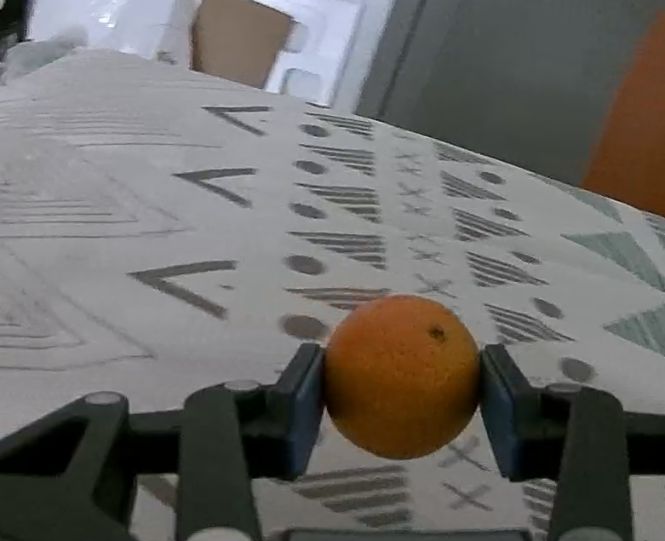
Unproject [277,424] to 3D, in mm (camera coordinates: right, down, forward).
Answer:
(-10, 27, 108)

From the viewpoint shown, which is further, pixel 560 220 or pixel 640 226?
pixel 640 226

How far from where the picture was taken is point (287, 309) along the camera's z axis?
265mm

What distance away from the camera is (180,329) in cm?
24.1

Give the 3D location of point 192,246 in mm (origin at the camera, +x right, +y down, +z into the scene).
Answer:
(-64, -10, 283)

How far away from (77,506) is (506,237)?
332 mm

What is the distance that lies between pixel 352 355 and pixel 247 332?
11.9 cm

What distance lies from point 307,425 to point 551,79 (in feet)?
5.45

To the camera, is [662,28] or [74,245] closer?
[74,245]

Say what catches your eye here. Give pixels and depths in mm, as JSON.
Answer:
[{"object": "round orange fruit", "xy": [401, 376], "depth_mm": 132}]

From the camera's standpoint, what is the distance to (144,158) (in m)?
0.33

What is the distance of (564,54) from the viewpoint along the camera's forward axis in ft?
5.03

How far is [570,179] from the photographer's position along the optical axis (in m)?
1.73

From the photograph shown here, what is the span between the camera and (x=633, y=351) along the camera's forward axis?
1.014 feet

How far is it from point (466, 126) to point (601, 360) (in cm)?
146.7

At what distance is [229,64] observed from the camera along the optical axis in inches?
62.02

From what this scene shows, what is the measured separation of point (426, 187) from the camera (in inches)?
15.37

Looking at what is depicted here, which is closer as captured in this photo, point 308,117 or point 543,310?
point 543,310
